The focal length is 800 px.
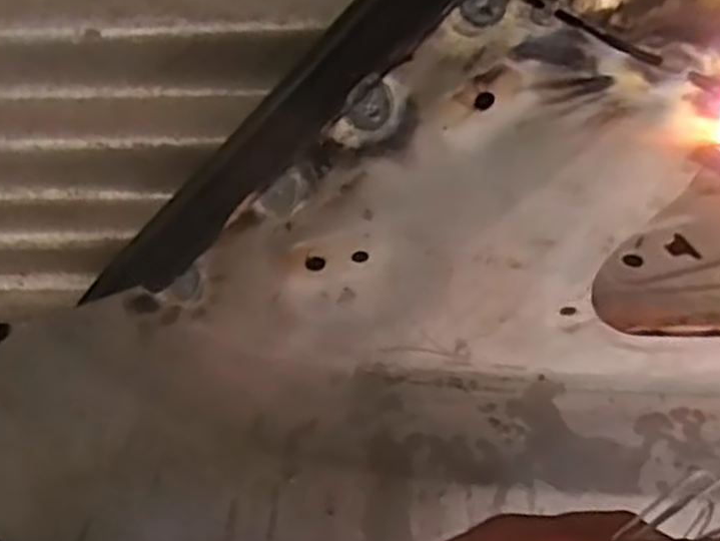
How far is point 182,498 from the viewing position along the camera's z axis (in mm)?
392

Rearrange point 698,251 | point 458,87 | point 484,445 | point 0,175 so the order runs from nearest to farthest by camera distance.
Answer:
point 458,87
point 484,445
point 698,251
point 0,175

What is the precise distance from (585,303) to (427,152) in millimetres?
103

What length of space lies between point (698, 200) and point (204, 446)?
32.3 cm

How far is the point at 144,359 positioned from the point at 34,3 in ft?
0.784

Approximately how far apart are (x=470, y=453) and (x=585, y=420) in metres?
0.060

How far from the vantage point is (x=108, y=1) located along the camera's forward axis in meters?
0.488

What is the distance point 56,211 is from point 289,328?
26.4 cm

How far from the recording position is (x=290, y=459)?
38.8 cm

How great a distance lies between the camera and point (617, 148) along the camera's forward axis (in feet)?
1.165

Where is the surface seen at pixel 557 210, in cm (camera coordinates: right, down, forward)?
(8.5, -2.5, 36.6)

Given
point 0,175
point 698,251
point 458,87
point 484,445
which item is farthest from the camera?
point 0,175

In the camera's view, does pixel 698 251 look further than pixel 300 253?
Yes

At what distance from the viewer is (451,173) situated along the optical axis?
371 millimetres

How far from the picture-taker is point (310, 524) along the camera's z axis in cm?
38.8

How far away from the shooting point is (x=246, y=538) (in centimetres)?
39.0

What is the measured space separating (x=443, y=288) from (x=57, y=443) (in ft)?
0.716

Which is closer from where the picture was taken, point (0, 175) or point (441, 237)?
point (441, 237)

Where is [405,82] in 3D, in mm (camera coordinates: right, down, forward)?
(19, -83, 371)

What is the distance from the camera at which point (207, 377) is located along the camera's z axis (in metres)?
0.402

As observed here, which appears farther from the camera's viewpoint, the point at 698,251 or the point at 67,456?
the point at 698,251

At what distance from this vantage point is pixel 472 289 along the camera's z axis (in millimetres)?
383

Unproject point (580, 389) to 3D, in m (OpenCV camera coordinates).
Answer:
(0.108, 0.061, 0.410)
